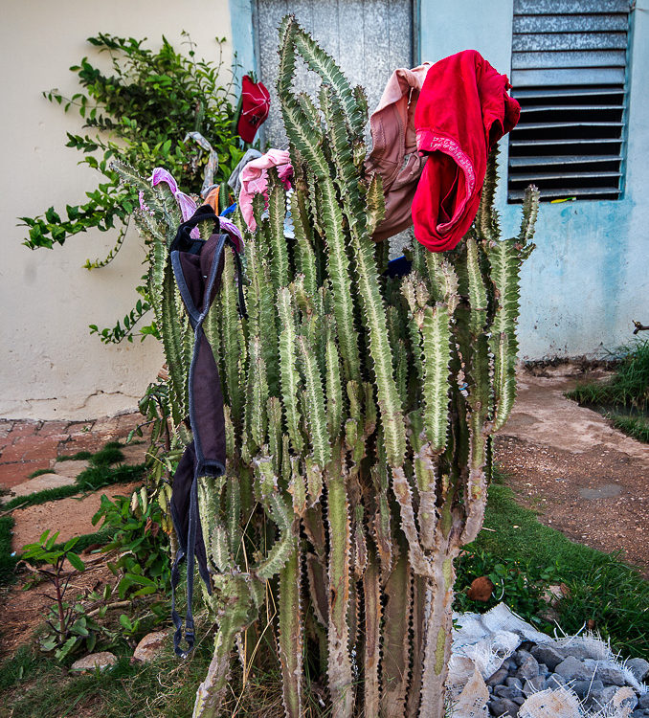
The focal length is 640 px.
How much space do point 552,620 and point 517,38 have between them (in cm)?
467

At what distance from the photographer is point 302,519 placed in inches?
72.1

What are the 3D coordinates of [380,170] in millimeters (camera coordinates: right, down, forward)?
(153, -512, 1737)

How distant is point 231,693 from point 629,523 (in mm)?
2395

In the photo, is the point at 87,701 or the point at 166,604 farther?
the point at 166,604

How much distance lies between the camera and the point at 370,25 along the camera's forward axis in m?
5.09

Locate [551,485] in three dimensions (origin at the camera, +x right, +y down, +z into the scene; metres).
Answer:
(1.38, 0.77, 3.88)

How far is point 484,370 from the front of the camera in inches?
68.2

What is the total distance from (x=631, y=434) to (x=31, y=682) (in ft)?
13.1

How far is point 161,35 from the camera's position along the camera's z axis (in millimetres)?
4777

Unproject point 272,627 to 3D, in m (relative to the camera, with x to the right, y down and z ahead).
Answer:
(-0.16, 0.84, 2.00)

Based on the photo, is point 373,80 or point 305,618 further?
point 373,80

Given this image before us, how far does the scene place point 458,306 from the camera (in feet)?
5.81

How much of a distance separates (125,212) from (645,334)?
15.2 feet

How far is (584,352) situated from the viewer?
232 inches

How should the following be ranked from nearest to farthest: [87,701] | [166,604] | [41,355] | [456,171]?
[456,171] < [87,701] < [166,604] < [41,355]

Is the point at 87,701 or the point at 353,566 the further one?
the point at 87,701

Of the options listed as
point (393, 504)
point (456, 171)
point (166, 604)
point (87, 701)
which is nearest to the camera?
point (456, 171)

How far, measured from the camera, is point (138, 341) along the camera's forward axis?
520 centimetres

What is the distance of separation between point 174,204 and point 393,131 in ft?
2.44

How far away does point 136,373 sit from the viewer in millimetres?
5211

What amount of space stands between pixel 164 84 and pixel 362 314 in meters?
3.61

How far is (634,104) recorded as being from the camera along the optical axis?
5473 mm
